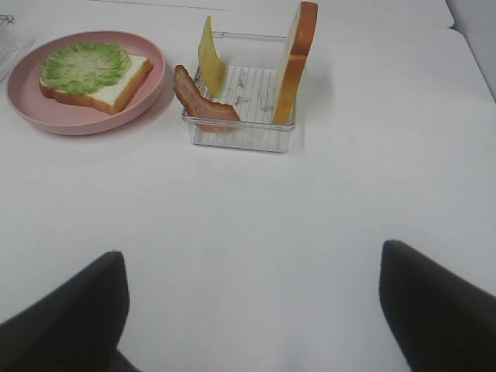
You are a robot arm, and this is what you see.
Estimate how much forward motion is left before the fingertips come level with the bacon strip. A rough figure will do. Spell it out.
Three hundred sixty-six millimetres
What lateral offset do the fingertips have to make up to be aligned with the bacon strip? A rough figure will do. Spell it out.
Left fifty-four millimetres
